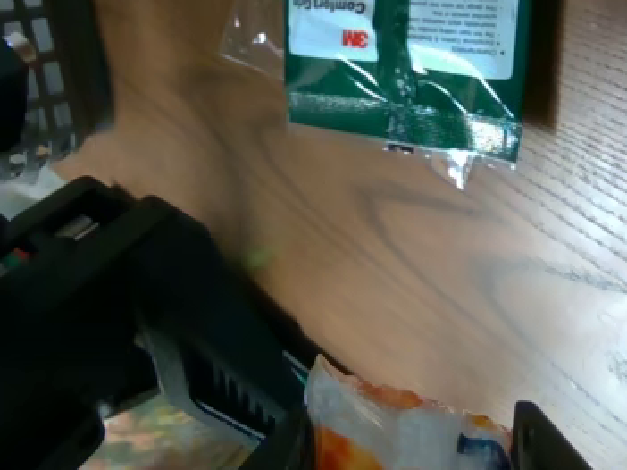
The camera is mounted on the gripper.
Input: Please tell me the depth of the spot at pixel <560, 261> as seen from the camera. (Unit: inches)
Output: Looks like 11.5in.
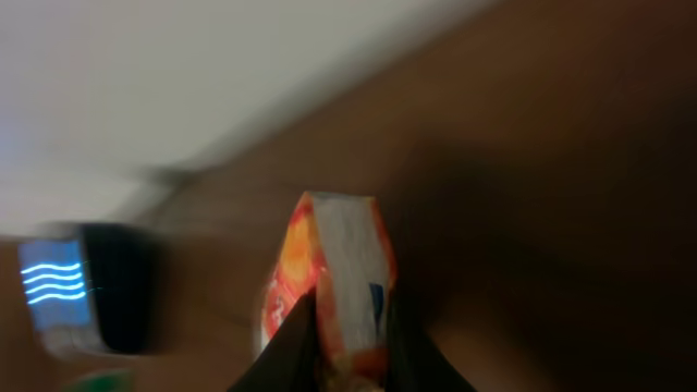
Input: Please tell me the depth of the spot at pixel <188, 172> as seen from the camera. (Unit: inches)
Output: Looks like 13.2in.
